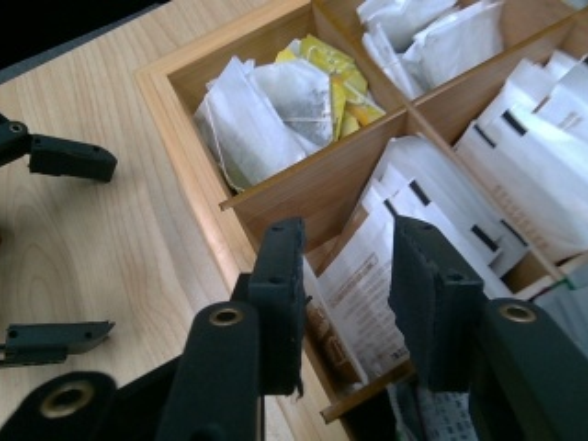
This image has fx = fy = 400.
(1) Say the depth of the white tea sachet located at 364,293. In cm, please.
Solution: 14.3 centimeters.
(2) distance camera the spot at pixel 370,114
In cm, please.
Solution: 15.1 centimeters.
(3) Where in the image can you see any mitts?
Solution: No mitts in view.
